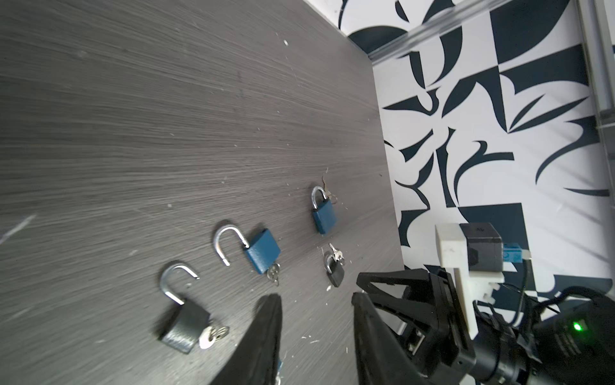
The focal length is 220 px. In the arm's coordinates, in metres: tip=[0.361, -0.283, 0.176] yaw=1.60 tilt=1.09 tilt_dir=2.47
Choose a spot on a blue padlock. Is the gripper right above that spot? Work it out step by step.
Blue padlock: pixel (261, 250)
Going straight down, the gripper lands at: (172, 280)
Offset right in the image ~ 0.085 m
Offset up in the image ~ 0.024 m
Image right, in the arm's axes = (cos(yaw), sin(yaw)) = (cos(1.60), sin(1.60)) = (-0.029, 1.000)
Image up, in the arm's axes = (-sin(yaw), cos(yaw)) = (-1.000, -0.029)
Move = offset right * image right + offset up * image up = 0.085 * (-0.029, 1.000) + 0.024 * (-1.000, -0.029) = (-0.026, 0.084) m
New position = tip + move = (0.361, -0.283) + (-0.026, 0.084) = (0.335, -0.199) m
Distance to move = sqrt((-0.026)**2 + 0.084**2) = 0.088 m
Lined up (within 0.02 m)? 0.088 >= 0.02, so no
